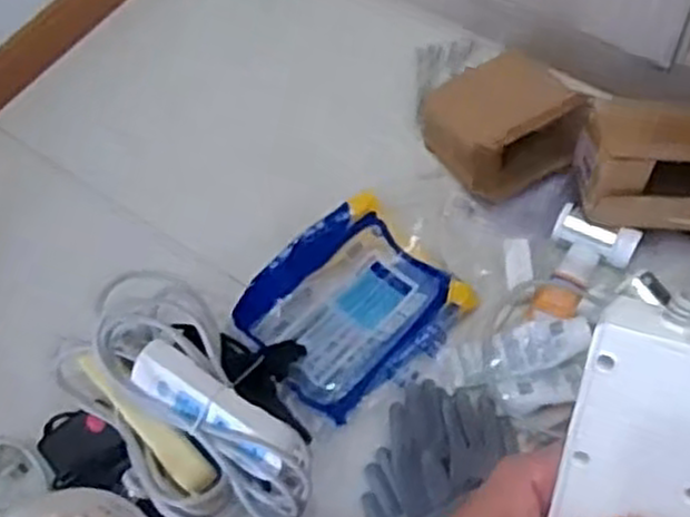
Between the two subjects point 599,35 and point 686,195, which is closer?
point 686,195

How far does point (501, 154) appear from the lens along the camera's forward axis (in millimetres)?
1065

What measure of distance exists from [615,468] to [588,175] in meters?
0.730

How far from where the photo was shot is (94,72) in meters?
1.321

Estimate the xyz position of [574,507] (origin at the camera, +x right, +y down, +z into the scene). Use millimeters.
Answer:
(87, 94, 316)

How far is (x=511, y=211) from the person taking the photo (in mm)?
1058

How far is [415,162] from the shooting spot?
3.728 ft

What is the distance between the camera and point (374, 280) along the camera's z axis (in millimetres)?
1025

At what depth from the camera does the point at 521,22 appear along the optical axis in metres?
1.121

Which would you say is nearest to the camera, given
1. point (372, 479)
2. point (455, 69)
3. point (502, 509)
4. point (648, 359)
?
point (648, 359)

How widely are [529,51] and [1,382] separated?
824 mm

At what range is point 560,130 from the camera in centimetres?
106.0

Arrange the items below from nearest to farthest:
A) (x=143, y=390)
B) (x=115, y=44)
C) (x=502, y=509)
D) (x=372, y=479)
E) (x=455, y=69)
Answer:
1. (x=502, y=509)
2. (x=143, y=390)
3. (x=372, y=479)
4. (x=455, y=69)
5. (x=115, y=44)

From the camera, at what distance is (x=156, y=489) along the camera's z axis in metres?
0.812

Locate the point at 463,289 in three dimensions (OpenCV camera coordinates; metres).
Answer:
(0.138, 0.036, 0.982)

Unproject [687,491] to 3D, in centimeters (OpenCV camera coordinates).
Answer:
(12.2, 8.3, 29.6)

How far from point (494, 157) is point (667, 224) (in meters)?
0.224

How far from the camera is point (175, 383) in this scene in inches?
31.30

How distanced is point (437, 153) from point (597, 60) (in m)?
0.234

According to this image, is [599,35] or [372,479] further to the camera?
[599,35]

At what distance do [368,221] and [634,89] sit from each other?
389 mm

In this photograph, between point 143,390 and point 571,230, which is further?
point 571,230

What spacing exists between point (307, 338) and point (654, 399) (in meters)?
0.725
